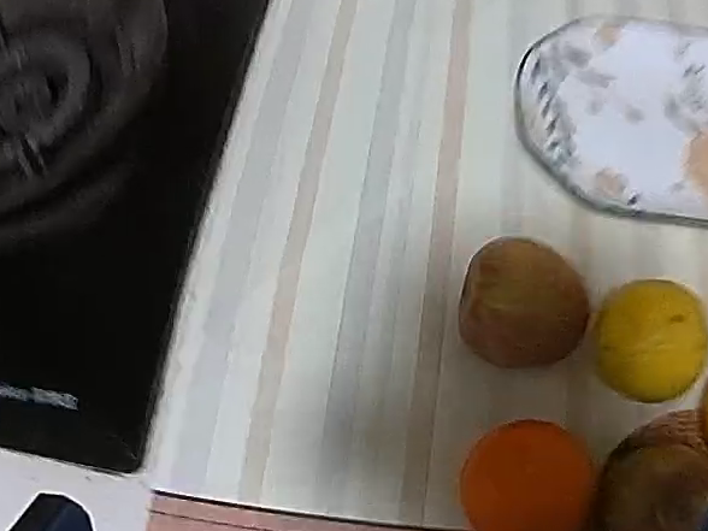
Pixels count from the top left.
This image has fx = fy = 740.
Prompt: From the camera's view, which side of the brown fruit at (523, 299) faces away from the lemon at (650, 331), left or right, so a sideways reach there won't hit the lemon?
Response: left

Prompt: If the two vertical halves of the frame changed places, would the brown fruit at (523, 299) be found to the right of the centre line?
Response: no

